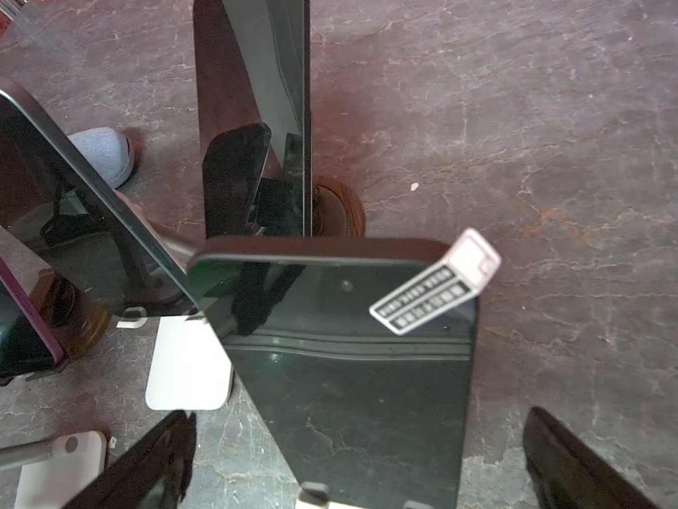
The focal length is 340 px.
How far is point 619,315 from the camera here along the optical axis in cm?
20.0

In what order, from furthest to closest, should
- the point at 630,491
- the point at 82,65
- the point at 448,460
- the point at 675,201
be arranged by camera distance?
the point at 82,65 → the point at 675,201 → the point at 448,460 → the point at 630,491

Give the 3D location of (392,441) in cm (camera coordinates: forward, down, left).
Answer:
(11.9, 5.9, -1.9)

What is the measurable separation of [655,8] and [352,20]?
26.3cm

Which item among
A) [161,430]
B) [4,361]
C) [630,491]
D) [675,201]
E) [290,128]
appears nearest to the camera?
[630,491]

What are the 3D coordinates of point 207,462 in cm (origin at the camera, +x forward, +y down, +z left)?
(23.8, 12.9, 8.7)

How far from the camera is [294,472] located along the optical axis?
156 millimetres

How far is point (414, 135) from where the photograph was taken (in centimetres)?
27.9

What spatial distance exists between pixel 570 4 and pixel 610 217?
19.5cm

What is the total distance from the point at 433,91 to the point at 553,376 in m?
0.225

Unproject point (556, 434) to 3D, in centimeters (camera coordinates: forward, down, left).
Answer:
(8.1, 3.9, -5.2)

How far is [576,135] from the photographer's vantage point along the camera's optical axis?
0.242m

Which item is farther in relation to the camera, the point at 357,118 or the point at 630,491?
the point at 357,118

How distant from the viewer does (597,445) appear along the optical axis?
0.607ft

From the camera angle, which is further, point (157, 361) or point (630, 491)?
point (157, 361)

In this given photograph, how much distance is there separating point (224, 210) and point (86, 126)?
0.307 meters

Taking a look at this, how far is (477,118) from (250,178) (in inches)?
7.44

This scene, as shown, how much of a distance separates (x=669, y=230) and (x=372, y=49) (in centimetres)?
27.4

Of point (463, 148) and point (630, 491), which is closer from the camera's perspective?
point (630, 491)

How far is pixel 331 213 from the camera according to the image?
0.862 feet

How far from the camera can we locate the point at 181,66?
0.391m

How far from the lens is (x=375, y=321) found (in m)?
0.081

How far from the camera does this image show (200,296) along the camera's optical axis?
8.9 centimetres
